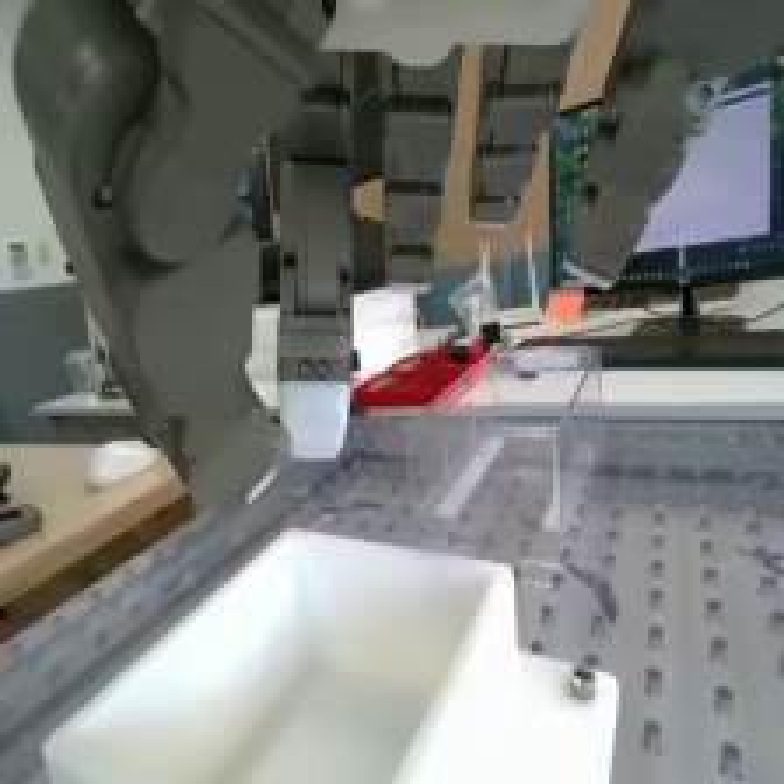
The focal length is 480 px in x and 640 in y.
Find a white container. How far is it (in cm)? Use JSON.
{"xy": [327, 659], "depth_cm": 20.1}
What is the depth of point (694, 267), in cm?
92.5
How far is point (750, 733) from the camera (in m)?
0.172
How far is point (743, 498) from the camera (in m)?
0.303
